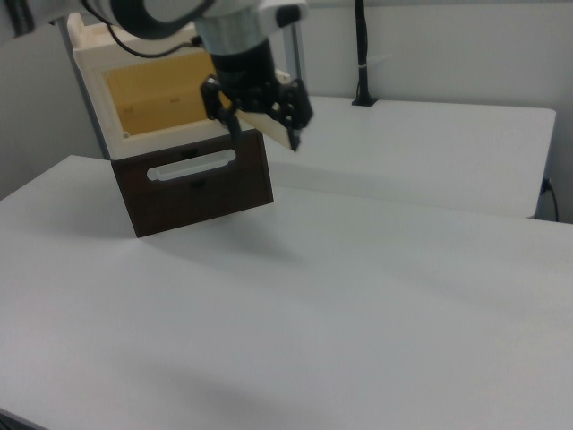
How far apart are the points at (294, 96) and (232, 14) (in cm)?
13.0
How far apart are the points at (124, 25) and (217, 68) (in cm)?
15.0
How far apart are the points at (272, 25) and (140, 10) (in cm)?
16.8
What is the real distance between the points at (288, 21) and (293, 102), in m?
0.10
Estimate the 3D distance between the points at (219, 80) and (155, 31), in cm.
14.5
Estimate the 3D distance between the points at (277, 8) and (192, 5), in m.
0.12
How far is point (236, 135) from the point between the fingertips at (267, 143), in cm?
4.5
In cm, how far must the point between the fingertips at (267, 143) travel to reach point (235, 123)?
5.3
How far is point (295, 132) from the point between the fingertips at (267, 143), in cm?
6.1
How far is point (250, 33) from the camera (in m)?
0.62
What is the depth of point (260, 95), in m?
0.70
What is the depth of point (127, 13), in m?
0.52
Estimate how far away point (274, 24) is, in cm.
63.1
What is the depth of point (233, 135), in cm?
77.7
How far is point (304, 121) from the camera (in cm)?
70.4
